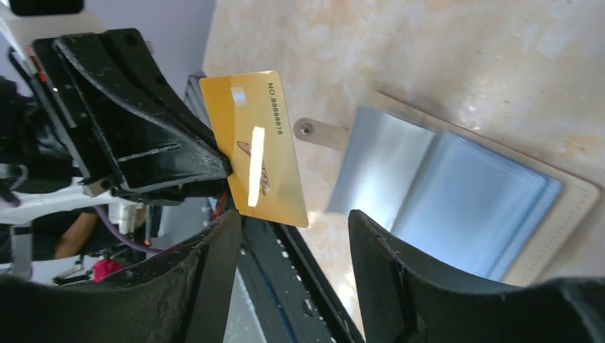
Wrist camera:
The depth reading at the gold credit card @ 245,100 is 15.4 cm.
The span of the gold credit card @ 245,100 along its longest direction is 8.2 cm.
